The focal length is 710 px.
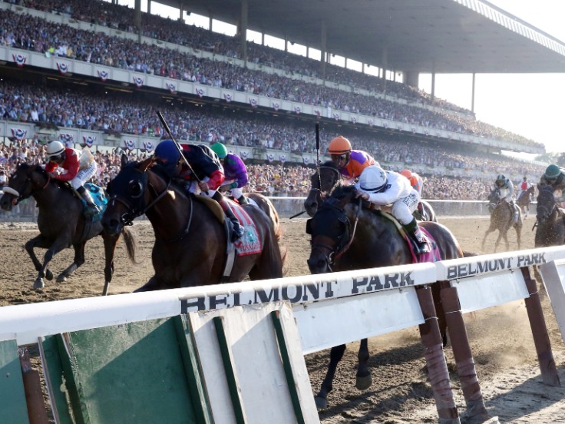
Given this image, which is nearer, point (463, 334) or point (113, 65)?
point (463, 334)

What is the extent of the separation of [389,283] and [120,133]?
2411 centimetres

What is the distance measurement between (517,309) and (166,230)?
15.5ft

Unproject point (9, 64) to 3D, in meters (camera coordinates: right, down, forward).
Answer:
(-9.72, -5.26, 25.38)

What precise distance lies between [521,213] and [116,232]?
43.4ft

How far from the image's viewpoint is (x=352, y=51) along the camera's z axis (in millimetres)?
51446

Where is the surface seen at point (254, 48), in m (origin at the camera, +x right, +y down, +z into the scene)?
(-1.63, -9.54, 41.58)

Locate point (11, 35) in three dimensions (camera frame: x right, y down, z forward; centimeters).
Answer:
(-954, -619, 2505)

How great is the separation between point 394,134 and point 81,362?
47055 millimetres

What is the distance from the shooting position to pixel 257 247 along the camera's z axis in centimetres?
578

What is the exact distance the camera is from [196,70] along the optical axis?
33.5 meters

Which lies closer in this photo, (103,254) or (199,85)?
(103,254)

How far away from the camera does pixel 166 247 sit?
5.19 meters

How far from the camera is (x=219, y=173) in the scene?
551 cm

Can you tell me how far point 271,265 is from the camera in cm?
600

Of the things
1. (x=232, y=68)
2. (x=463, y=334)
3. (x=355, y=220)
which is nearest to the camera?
(x=463, y=334)

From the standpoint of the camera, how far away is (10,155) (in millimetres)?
18416

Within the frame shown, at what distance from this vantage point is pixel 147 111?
30.1 meters

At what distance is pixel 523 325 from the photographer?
722 centimetres

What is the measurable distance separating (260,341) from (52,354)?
84 cm

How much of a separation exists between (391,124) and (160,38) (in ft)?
57.9

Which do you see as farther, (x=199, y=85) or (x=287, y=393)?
(x=199, y=85)

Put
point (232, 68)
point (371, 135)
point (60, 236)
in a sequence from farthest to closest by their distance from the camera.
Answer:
point (371, 135)
point (232, 68)
point (60, 236)
